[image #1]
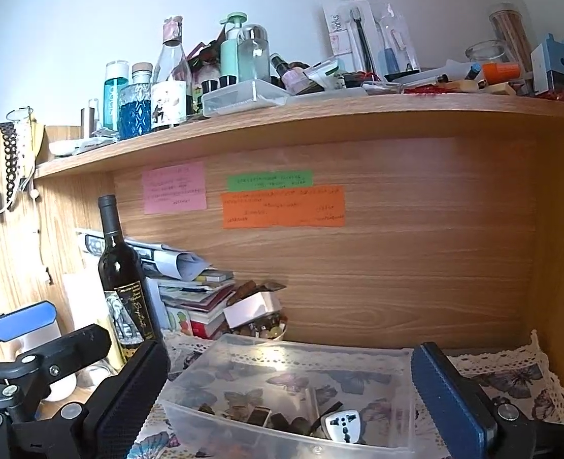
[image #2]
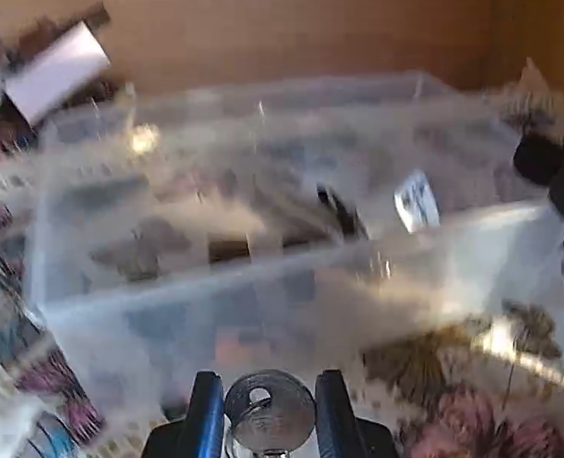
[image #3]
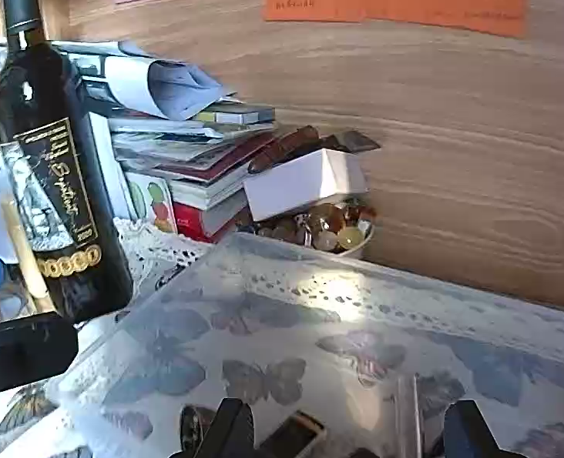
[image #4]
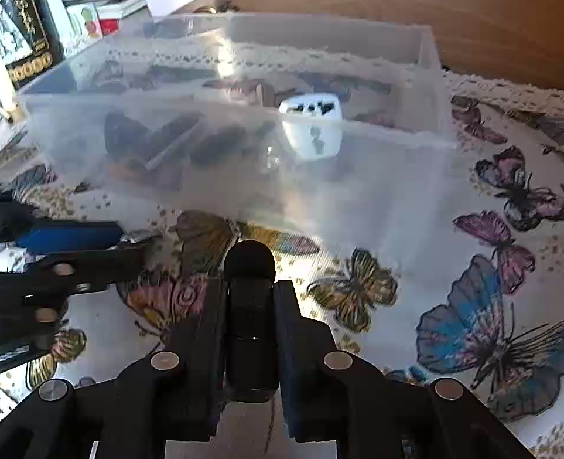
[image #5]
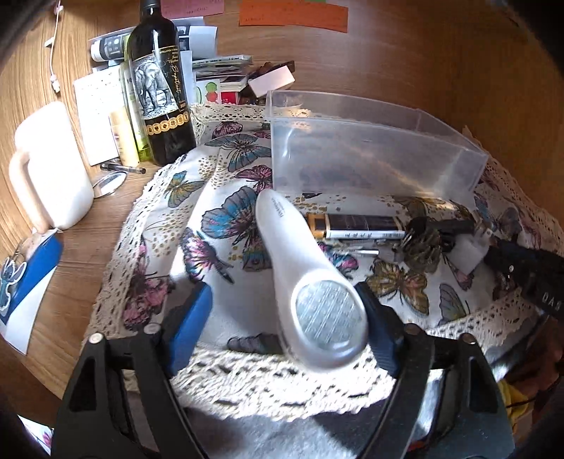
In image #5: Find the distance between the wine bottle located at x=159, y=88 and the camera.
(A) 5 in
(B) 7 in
(B) 7 in

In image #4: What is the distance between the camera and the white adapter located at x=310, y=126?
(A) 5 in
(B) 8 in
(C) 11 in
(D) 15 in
(A) 5 in

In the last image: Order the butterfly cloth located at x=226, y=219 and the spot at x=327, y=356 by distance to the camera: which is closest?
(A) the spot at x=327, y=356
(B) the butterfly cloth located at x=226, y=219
(A) the spot at x=327, y=356

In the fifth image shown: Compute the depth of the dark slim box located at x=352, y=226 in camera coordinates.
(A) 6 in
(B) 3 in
(A) 6 in

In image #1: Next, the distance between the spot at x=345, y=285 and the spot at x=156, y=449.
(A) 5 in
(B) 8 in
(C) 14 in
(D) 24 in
(C) 14 in

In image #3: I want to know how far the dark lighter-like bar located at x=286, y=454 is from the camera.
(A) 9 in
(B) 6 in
(A) 9 in

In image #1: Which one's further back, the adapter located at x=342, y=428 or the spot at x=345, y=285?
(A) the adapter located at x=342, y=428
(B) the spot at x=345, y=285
(B) the spot at x=345, y=285

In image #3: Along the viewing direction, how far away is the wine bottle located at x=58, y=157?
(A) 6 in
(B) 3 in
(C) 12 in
(C) 12 in

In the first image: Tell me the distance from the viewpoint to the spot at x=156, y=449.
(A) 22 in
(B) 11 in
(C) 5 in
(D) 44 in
(B) 11 in

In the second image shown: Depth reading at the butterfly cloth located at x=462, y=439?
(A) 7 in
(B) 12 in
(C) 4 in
(A) 7 in

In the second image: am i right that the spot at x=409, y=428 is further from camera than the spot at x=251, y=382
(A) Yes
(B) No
(A) Yes

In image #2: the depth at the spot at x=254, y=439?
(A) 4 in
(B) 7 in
(A) 4 in

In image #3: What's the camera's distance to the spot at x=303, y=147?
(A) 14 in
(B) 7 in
(A) 14 in

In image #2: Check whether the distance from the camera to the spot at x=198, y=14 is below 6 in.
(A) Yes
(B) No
(B) No

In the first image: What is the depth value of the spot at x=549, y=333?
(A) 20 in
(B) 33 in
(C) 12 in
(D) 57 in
(C) 12 in

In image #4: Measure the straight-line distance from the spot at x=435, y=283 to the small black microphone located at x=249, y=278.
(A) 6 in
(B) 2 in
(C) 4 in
(C) 4 in

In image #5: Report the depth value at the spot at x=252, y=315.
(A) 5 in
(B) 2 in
(A) 5 in

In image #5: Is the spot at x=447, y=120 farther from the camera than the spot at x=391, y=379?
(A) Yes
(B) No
(A) Yes

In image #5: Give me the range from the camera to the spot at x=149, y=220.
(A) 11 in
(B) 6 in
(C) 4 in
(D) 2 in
(B) 6 in

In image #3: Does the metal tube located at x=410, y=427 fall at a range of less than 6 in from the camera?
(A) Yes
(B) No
(B) No

